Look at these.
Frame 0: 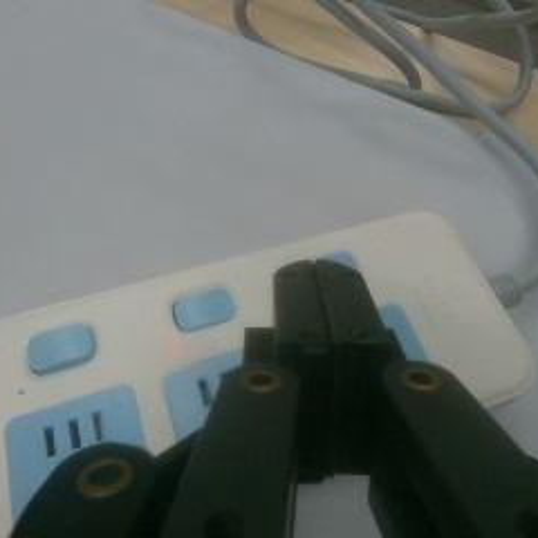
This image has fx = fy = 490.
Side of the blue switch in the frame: left.
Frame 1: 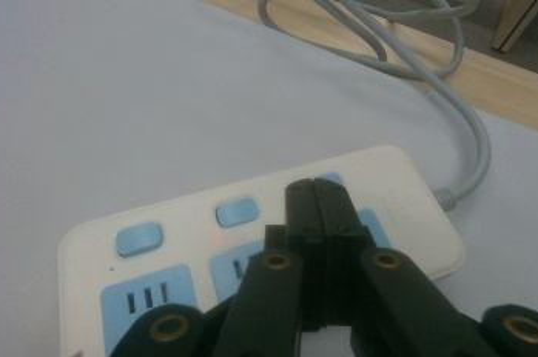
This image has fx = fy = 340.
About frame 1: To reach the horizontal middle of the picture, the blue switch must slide right.
